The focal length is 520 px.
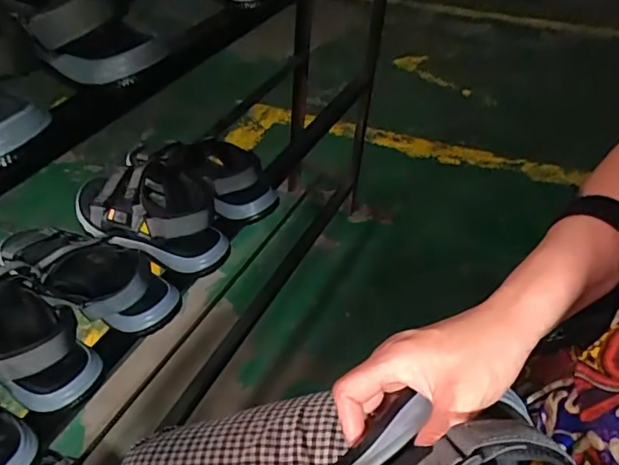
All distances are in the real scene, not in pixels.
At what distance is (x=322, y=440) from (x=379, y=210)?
1.186m

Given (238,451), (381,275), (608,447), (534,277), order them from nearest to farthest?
(608,447) → (534,277) → (238,451) → (381,275)

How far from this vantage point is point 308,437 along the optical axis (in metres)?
0.424

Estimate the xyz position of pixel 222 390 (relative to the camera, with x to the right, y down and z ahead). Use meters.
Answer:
(-0.179, 0.324, 1.026)

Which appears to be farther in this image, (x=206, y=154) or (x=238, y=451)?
(x=206, y=154)

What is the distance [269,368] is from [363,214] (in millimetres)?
618

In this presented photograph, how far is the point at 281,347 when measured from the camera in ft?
3.653

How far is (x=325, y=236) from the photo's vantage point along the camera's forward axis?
1422 mm

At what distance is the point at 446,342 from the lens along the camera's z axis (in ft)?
0.989

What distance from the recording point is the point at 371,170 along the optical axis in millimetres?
1640

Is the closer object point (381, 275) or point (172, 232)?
point (172, 232)

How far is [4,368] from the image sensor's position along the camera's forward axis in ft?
1.696

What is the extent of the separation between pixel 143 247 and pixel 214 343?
0.447 meters

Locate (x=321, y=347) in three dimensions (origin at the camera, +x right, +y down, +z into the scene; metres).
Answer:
(0.026, 0.261, 1.141)

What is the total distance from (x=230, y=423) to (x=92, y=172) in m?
1.380

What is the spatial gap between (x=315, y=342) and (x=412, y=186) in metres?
0.713

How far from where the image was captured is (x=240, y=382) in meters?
1.047

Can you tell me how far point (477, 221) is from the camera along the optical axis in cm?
152.3

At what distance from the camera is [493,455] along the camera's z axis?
0.242 meters

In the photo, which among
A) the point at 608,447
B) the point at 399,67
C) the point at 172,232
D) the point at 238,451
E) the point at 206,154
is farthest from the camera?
the point at 399,67

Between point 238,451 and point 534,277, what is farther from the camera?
point 238,451

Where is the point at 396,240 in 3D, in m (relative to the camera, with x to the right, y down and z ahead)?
(0.248, 0.026, 1.484)

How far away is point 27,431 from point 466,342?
464mm
